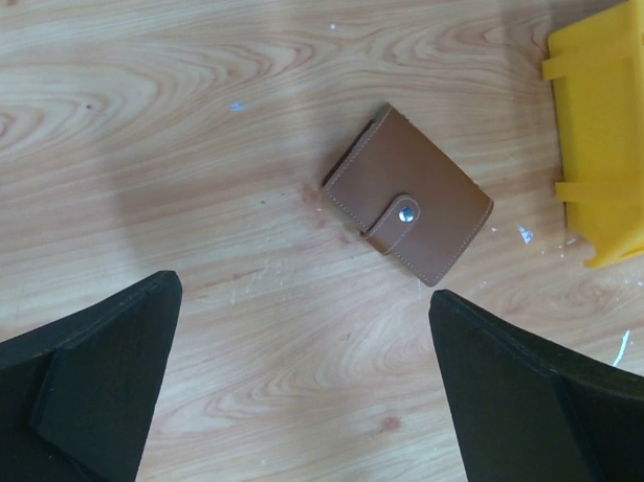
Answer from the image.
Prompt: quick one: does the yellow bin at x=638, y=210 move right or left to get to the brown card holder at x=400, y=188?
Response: left

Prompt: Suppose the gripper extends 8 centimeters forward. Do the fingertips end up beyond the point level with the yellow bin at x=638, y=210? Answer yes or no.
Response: no

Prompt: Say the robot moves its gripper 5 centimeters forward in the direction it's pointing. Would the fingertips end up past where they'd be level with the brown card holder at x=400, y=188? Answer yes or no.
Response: no

